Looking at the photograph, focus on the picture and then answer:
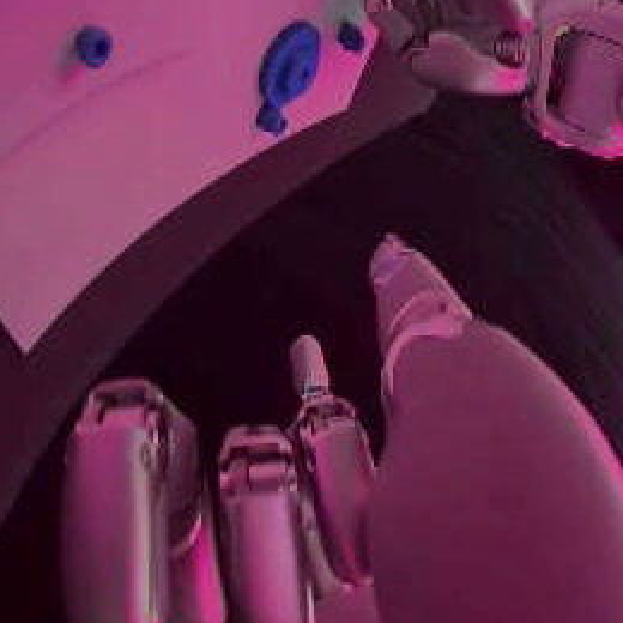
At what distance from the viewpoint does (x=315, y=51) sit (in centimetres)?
24.9

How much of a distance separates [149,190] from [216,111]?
65 mm

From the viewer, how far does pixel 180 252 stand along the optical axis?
32.6cm

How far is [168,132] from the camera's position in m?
0.208

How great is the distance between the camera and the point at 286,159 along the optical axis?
15.53 inches

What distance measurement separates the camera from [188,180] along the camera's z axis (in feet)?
0.849

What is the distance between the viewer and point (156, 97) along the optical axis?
7.10 inches

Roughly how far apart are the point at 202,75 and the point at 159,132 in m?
0.039

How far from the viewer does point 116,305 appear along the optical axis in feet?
0.896

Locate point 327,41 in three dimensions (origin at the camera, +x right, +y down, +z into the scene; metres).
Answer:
(0.003, -0.202, 0.276)

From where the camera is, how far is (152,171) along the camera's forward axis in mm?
217

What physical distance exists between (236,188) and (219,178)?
0.038 meters

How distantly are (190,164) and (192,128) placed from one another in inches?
1.11

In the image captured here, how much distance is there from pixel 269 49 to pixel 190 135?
76mm

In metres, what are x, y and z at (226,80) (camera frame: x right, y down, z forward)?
(-0.066, -0.133, 0.220)

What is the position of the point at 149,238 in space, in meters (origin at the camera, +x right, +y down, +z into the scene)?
(-0.139, -0.053, 0.270)

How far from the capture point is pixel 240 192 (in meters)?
0.360
